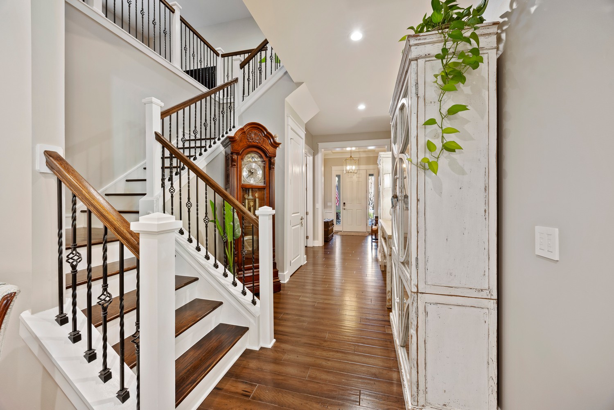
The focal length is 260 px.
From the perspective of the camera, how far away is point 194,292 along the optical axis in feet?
7.00

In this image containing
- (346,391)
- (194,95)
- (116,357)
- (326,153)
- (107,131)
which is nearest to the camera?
(116,357)

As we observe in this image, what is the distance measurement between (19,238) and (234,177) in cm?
212

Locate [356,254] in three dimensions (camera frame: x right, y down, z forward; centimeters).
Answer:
(108, 109, 562)

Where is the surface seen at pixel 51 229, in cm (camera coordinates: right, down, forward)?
(-128, 12, 129)

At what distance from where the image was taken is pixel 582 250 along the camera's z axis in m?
0.81

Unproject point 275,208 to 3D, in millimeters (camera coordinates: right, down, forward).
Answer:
(-453, 44, 3664)

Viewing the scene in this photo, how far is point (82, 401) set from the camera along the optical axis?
1.15 meters

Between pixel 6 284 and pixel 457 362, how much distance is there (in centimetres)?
183

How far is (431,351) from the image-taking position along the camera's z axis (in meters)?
1.36

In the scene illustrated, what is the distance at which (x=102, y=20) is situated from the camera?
2797 millimetres

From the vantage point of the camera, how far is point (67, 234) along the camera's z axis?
6.89 feet

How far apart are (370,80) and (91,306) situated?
370 centimetres

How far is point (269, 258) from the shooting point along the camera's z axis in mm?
2045

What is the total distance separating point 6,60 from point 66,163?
49 centimetres

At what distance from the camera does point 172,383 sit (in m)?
1.11

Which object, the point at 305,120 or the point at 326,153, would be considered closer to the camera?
the point at 305,120

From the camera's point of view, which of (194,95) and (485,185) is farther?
(194,95)

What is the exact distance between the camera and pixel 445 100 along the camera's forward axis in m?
1.34

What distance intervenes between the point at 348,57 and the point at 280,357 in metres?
3.10

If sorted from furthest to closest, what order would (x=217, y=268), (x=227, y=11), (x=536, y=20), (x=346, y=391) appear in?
(x=227, y=11) → (x=217, y=268) → (x=346, y=391) → (x=536, y=20)

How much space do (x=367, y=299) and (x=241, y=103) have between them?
130 inches

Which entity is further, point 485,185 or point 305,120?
point 305,120
